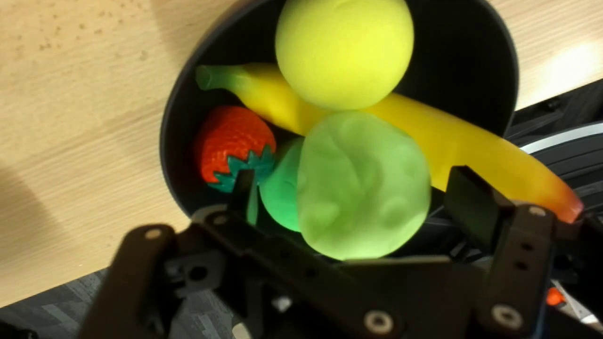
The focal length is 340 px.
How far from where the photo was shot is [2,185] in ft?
0.692

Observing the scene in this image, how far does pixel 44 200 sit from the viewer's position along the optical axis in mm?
223

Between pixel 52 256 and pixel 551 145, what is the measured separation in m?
1.180

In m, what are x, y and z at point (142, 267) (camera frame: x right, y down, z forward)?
(-0.044, 0.027, 0.092)

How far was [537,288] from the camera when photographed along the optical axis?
78 mm

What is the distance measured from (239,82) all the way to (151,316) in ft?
0.429

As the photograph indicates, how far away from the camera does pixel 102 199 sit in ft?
0.757

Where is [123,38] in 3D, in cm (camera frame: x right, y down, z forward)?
(-8.9, -6.3, 16.9)

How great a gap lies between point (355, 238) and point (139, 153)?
145 millimetres

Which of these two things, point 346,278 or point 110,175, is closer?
point 346,278

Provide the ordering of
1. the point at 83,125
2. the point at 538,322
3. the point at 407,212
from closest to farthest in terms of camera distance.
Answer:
the point at 538,322 → the point at 407,212 → the point at 83,125

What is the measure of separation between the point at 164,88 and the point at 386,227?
5.46 inches

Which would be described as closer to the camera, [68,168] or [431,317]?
[431,317]

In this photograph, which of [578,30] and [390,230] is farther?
[578,30]

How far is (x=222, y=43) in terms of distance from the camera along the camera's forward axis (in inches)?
7.13

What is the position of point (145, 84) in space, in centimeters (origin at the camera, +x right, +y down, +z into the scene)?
(-8.6, -4.4, 18.6)

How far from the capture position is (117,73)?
17.9 centimetres

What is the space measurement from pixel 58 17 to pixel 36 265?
0.198m

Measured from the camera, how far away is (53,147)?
0.200 meters

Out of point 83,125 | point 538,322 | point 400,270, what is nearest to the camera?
point 538,322

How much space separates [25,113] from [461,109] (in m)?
0.246

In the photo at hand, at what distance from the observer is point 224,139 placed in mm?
184

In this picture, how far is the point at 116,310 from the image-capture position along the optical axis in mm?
79
